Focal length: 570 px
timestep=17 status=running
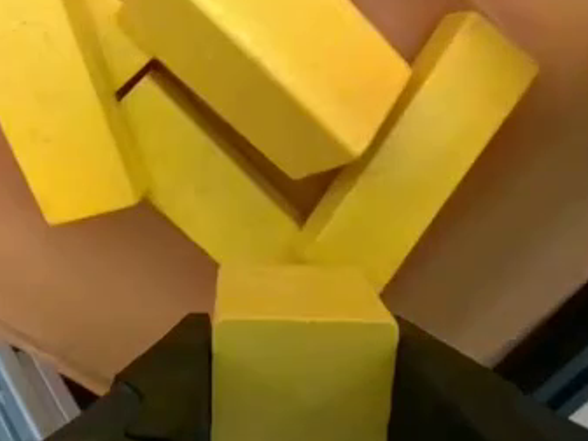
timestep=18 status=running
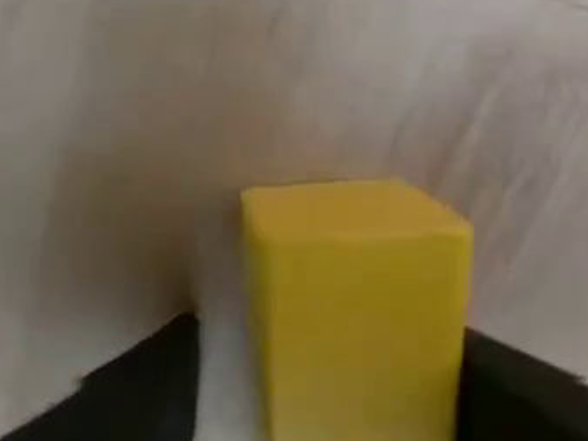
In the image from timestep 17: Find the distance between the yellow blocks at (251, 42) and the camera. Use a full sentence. The camera sees the yellow blocks at (251, 42) at a depth of 11.9 cm.
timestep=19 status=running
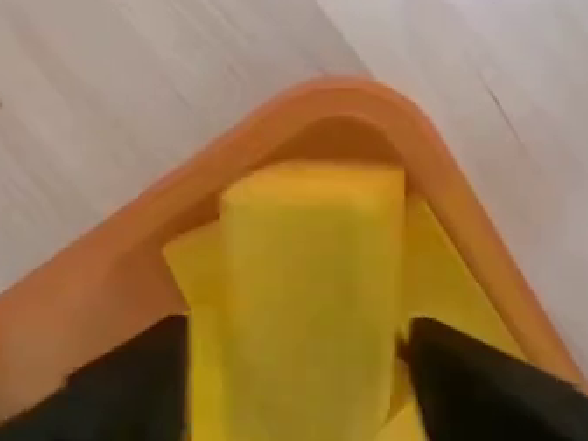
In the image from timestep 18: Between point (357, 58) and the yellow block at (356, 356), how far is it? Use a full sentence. Going straight from the yellow block at (356, 356) to point (357, 58) covers 4.9 cm.
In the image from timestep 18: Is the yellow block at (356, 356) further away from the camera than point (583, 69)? no
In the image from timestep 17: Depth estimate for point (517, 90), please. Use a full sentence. Along the camera's viewing axis, point (517, 90) is 14.5 cm out.
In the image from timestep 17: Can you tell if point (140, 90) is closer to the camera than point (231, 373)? no
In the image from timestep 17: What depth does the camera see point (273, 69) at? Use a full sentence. The photo places point (273, 69) at a depth of 12.1 cm.
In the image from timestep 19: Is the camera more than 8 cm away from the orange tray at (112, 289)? yes
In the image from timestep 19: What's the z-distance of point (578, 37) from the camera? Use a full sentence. Point (578, 37) is at a depth of 15.2 cm.
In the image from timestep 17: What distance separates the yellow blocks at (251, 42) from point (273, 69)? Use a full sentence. A string stretched from the yellow blocks at (251, 42) to point (273, 69) would measure 0.7 cm.
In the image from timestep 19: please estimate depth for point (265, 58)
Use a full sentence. Measured from the camera, point (265, 58) is 16.3 cm away.
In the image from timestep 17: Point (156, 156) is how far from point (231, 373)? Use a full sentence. The straight-line distance between point (231, 373) and point (156, 156) is 7.9 cm.
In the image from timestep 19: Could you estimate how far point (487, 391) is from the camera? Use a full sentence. The camera is separated from point (487, 391) by 8.0 cm.
